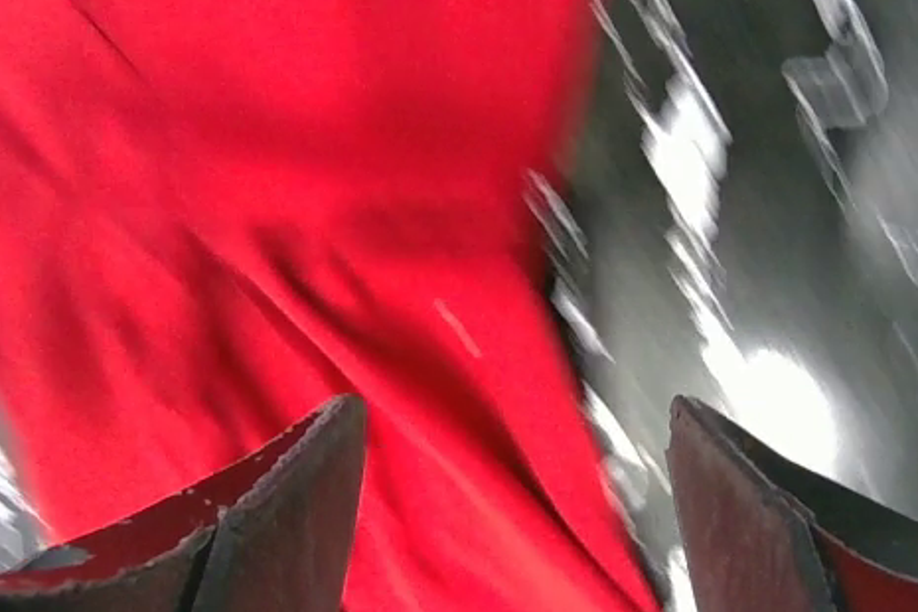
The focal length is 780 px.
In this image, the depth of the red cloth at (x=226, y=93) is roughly 8.6 inches.
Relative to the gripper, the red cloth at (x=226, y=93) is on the left.
